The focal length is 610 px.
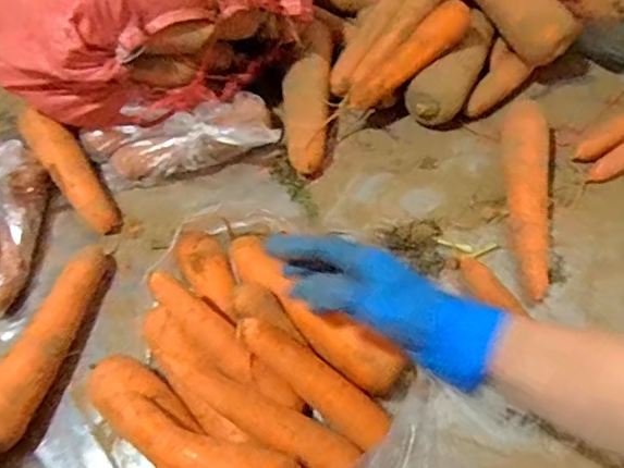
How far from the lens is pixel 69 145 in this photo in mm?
646

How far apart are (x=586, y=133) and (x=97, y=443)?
59.6 cm

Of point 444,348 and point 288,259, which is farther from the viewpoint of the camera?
point 288,259

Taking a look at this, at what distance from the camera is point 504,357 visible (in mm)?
384

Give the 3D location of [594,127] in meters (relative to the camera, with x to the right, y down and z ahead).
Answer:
(0.317, -0.119, 0.683)

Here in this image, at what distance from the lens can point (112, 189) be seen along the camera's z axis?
0.669m

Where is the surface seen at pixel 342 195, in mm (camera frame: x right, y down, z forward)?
(33, -42, 664)

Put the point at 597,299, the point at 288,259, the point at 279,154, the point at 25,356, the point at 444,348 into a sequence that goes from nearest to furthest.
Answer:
the point at 444,348, the point at 288,259, the point at 25,356, the point at 597,299, the point at 279,154

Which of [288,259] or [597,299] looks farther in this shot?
[597,299]

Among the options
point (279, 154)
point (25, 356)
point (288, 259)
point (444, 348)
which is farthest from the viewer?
point (279, 154)

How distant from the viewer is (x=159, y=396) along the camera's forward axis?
499mm

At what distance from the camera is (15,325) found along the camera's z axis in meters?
0.592

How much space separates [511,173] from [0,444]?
533 millimetres

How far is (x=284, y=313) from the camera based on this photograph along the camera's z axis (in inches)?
20.92

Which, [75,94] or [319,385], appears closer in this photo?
[319,385]

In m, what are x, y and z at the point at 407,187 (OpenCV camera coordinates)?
(0.106, -0.051, 0.670)

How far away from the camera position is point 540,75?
729 mm

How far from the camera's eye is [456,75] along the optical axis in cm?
67.2

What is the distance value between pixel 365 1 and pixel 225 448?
1.909 feet

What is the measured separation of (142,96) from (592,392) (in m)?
0.488

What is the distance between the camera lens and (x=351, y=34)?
753 mm

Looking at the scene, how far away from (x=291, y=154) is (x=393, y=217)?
5.13 inches

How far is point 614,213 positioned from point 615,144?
0.081 metres
